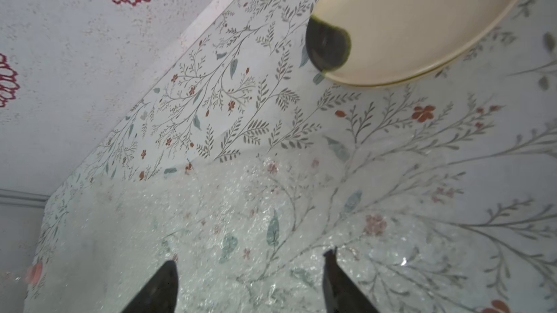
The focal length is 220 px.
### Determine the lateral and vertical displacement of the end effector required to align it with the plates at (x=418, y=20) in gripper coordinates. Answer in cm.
Shift 14.6 centimetres right and 9.3 centimetres up.

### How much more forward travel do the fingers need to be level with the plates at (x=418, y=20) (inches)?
The plates at (x=418, y=20) is 6.4 inches ahead.

